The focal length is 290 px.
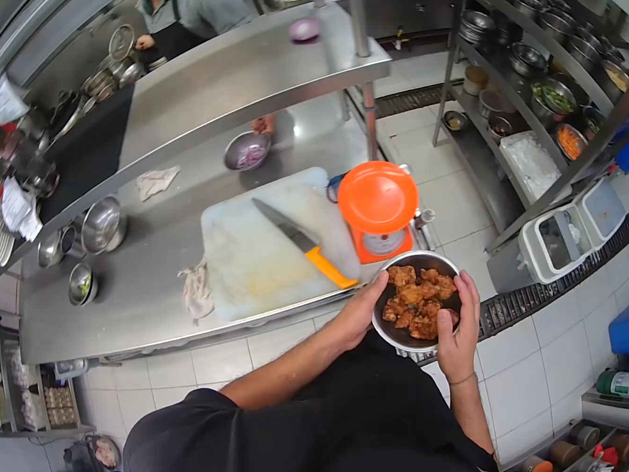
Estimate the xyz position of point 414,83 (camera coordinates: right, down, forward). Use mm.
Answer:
(811, -1205, 1969)

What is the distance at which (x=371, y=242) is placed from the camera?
0.689m

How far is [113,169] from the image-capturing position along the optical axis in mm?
430

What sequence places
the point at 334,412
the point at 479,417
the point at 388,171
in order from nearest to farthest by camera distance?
the point at 334,412, the point at 479,417, the point at 388,171

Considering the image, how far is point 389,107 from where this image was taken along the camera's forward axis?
1.953 metres

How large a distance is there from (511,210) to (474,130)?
0.515 meters

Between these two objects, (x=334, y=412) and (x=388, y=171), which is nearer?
(x=334, y=412)

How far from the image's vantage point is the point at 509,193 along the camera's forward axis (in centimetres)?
133.0

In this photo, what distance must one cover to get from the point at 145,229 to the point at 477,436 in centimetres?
111.1

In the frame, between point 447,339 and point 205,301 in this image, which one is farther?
point 205,301

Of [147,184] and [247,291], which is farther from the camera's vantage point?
[147,184]

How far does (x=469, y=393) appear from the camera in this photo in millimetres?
372

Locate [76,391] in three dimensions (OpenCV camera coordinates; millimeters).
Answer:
(-1933, 1301, 1495)

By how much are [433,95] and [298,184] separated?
1742 mm

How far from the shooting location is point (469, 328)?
39.2 cm

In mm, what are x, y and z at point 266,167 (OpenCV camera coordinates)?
(-149, -212, 871)

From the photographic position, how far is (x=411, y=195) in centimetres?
58.0

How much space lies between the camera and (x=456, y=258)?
5.011 ft

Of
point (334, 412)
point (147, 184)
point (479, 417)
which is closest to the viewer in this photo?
point (334, 412)

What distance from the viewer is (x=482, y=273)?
1433 mm

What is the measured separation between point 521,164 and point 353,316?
1121 millimetres

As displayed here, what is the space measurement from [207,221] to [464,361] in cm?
73.8

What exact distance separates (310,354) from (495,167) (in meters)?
1.508
